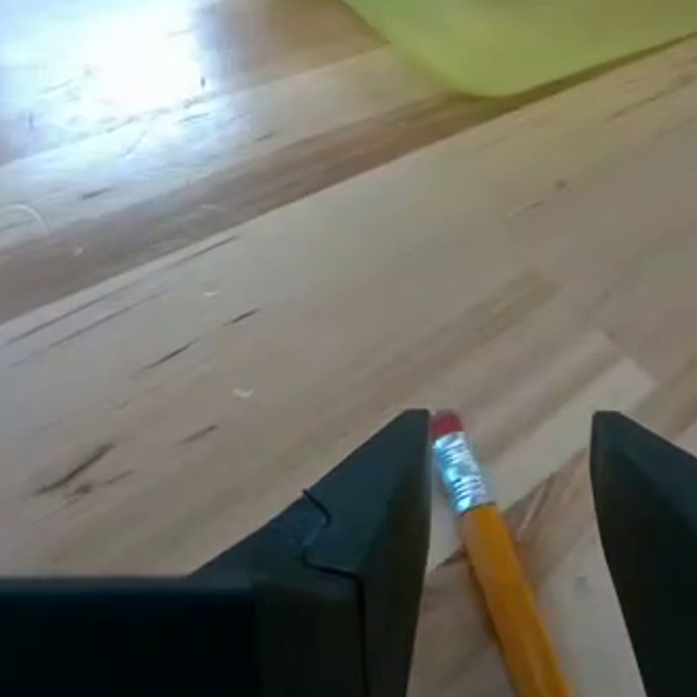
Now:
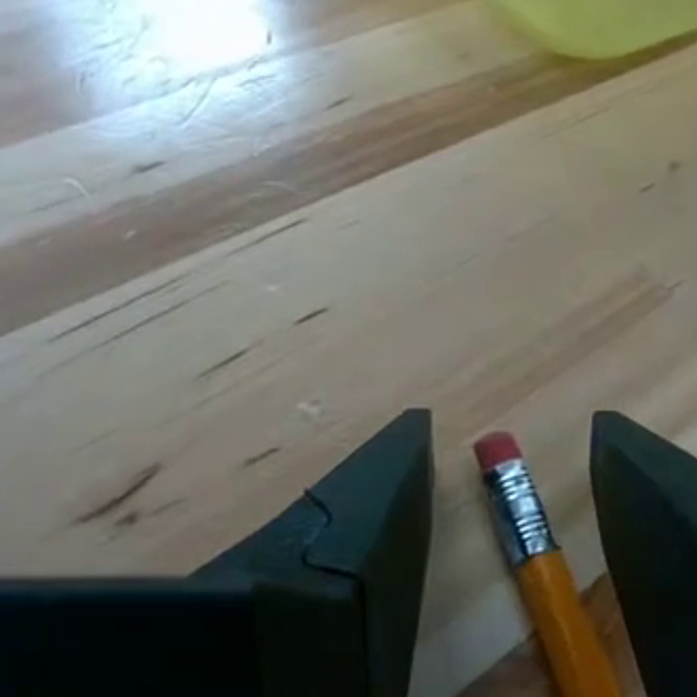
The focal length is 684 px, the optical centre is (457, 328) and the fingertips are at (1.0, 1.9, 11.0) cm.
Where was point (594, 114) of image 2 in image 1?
[493, 143]
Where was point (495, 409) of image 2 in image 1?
[405, 389]
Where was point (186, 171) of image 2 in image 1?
[129, 197]
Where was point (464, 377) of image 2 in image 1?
[378, 364]
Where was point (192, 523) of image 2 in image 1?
[142, 490]
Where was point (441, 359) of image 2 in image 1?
[357, 348]
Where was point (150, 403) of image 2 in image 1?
[100, 392]
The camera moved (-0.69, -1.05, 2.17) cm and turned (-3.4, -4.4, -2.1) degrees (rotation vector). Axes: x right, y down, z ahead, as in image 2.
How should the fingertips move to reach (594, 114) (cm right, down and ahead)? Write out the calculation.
Match in image 1: (493, 143)
Lens distortion: small
Corrected for the turn = (493, 143) rotated by (3.4, 4.4, 2.1) degrees = (555, 100)
Parallax in x = 555 - 594 = -39 px
Pixels from centre = 555 - 457 = 98 px
Depth = (focal length * move right - pixels from centre * move ahead) / parallax = (684 * (-0.69) - 98 * 2.17) / (-39) = (-471.96 - 212.66) / (-39) = -684.62 / (-39) = 17.6 cm
Right of the camera = (x - centre x) * depth / focal length = (594 - 457) * 17.6 / 684 = 3.5 cm
Down from the camera = (y - centre y) * depth / focal length = (114 - 328) * 17.6 / 684 = -5.5 cm
Offset = (right, down, depth) - fingertips = (3.5, -5.5, 17.6) - (1.0, 1.9, 11.0) = (2.5, -7.4, 6.6) cm
Between the fingers? no
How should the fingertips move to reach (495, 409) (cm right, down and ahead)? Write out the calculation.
Match in image 1: (405, 389)
Lens distortion: small
Corrected for the turn = (405, 389) rotated by (3.4, 4.4, 2.1) degrees = (456, 347)
Parallax in y = 347 - 409 = -62 px
Pixels from centre = 347 - 328 = 19 px
Depth = (focal length * move down - pixels from centre * move ahead) / parallax = (684 * (-1.05) - 19 * 2.17) / (-62) = (-718.2 - 41.23) / (-62) = -759.43 / (-62) = 12.2 cm
Right of the camera = (x - centre x) * depth / focal length = (495 - 457) * 12.2 / 684 = 0.7 cm
Down from the camera = (y - centre y) * depth / focal length = (409 - 328) * 12.2 / 684 = 1.4 cm
Offset = (right, down, depth) - fingertips = (0.7, 1.4, 12.2) - (1.0, 1.9, 11.0) = (-0.3, -0.5, 1.2) cm
Between the fingers? maybe
